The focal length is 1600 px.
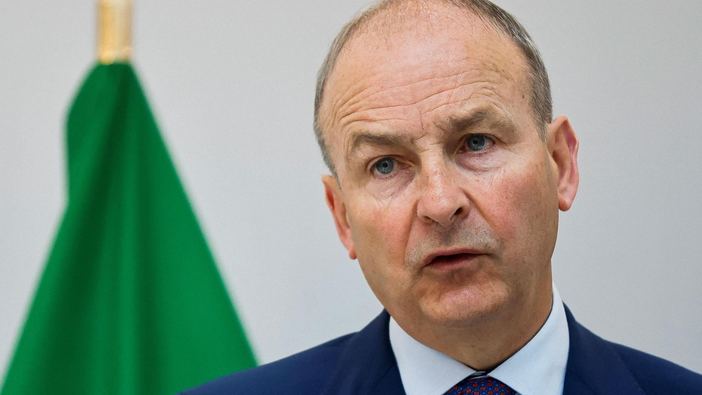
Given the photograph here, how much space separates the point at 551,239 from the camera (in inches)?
121

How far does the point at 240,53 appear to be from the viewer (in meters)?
5.57

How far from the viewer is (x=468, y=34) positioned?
3.08m

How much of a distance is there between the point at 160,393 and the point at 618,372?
148 cm

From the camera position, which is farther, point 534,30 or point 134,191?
point 534,30

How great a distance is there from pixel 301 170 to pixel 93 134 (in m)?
1.14

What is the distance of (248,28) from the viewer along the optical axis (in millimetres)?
5598

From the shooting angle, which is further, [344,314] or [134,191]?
[344,314]

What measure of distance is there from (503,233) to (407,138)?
0.26 meters

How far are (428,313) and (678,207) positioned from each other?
2326 millimetres

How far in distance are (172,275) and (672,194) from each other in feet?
5.47

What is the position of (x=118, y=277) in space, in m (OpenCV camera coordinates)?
(-0.63, 0.22, 4.36)

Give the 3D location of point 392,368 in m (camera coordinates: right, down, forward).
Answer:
(0.09, 0.35, 3.29)

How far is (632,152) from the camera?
512 centimetres

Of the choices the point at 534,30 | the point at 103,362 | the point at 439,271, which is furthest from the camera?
the point at 534,30

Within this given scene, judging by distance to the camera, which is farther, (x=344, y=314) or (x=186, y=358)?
(x=344, y=314)

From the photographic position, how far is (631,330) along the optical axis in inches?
200

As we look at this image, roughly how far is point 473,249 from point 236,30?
2924 mm

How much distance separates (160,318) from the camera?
4.37m

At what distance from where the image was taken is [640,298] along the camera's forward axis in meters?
5.08

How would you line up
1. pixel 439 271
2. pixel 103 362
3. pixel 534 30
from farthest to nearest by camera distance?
pixel 534 30
pixel 103 362
pixel 439 271

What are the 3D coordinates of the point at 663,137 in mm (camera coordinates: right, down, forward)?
(994, -190, 5079)

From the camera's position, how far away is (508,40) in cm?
319
